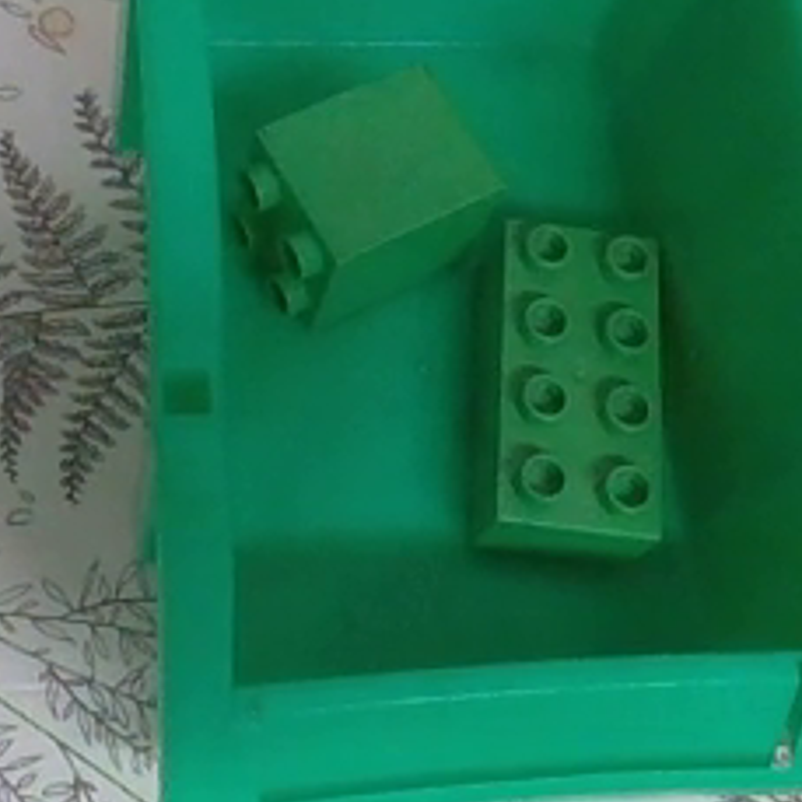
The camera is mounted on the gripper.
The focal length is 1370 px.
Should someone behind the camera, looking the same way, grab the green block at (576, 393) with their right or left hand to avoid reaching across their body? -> Right.
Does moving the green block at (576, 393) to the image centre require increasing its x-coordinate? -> No.
